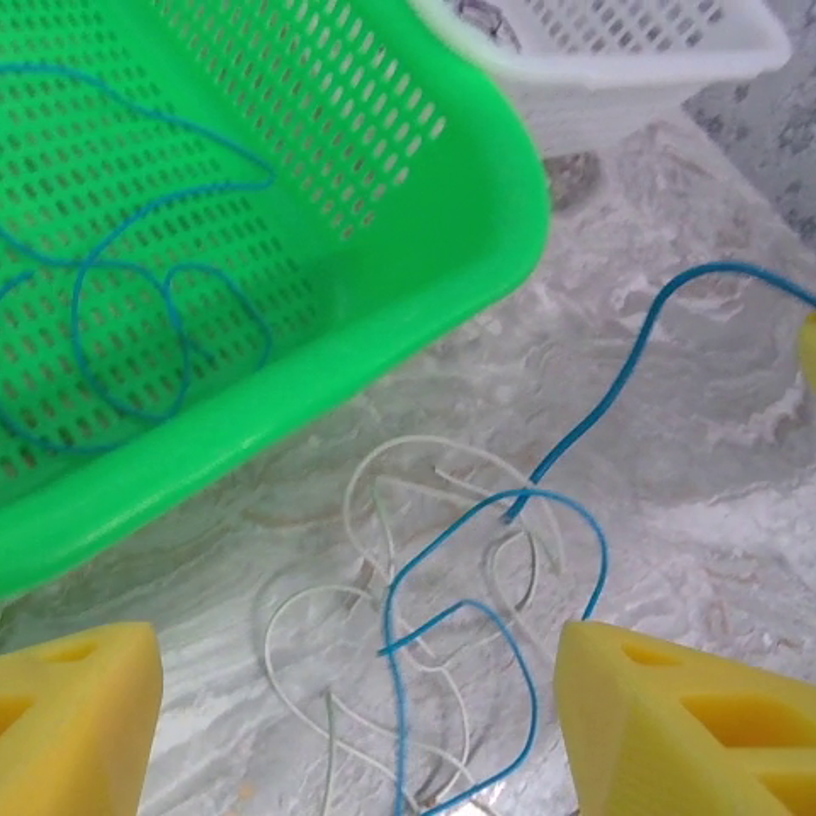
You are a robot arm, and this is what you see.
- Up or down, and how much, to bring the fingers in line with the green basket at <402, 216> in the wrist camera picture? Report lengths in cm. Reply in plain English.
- The tool-frame vertical offset from the gripper line to the green basket at <402, 216> comes out to 2.7 centimetres up.
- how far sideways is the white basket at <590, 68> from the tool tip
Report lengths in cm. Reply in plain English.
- The side-to-side move that centers the gripper on the white basket at <590, 68> is 9.0 centimetres to the right.
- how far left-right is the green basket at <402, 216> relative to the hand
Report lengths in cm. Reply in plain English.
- For the fingers to line up with the green basket at <402, 216>, the hand should shift 1.7 centimetres to the right.
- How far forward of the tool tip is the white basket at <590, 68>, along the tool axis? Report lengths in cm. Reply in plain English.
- To be level with the white basket at <590, 68>, the gripper must still advance 22.1 centimetres.
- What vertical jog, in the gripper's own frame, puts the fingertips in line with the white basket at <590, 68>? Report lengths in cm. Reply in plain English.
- The up/down move of the end effector in its own frame that lines it up with the white basket at <590, 68> is 8.0 centimetres up.
